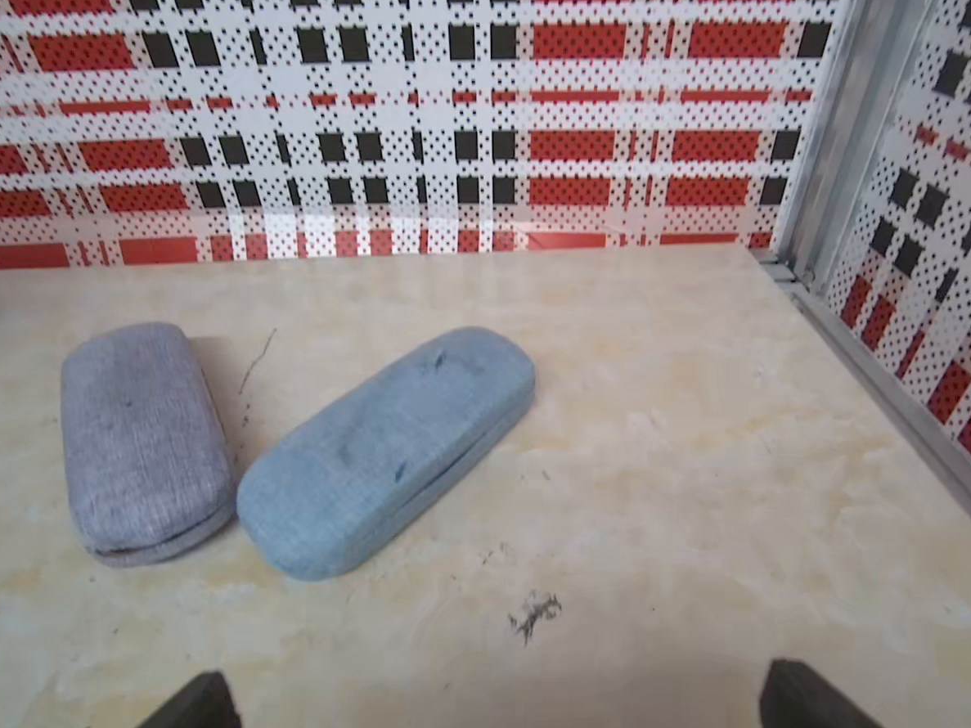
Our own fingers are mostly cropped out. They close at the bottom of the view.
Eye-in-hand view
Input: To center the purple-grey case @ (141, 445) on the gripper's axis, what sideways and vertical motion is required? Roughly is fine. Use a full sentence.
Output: The in-plane displacement from the gripper axis to the purple-grey case @ (141, 445) amounts to 16 cm left and 4 cm down.
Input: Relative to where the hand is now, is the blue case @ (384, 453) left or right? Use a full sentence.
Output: Relative to the gripper, the blue case @ (384, 453) is on the left.
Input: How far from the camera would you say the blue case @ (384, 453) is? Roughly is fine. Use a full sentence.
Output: In this image, the depth of the blue case @ (384, 453) is roughly 24 cm.
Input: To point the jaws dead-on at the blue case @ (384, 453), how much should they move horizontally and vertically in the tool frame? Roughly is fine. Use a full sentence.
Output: The alignment correction needed for the blue case @ (384, 453) in the gripper frame is 5 cm left and 4 cm down.
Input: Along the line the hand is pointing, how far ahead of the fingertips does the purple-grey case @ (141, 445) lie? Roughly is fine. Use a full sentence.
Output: Counting only the direction the gripper points, the purple-grey case @ (141, 445) is ahead of the jaw tips by 14 cm.
